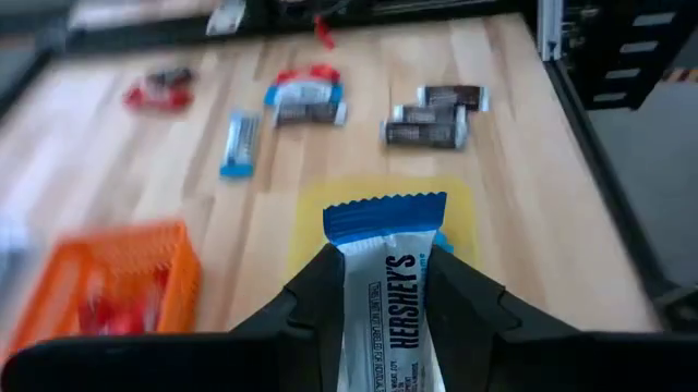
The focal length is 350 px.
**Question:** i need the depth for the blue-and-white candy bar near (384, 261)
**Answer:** 96 millimetres.

